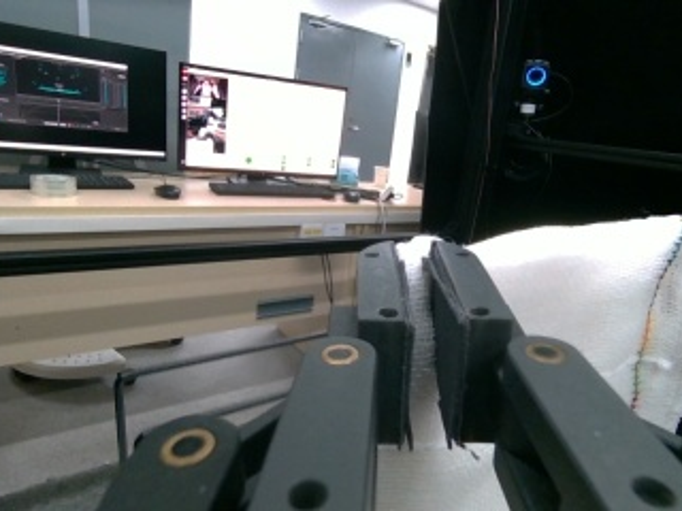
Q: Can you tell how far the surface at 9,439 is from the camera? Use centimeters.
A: Estimated at 140.9 centimeters.
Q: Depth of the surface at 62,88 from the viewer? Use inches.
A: Looks like 55.8 inches.
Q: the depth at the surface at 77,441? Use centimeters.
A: Somewhere near 142.6 centimeters.
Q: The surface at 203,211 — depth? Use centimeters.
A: Roughly 133.1 centimeters from the viewpoint.
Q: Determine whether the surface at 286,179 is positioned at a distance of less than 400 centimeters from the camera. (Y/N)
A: Y.
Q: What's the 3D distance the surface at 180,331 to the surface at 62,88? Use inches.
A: About 31.8 inches, straight-line.
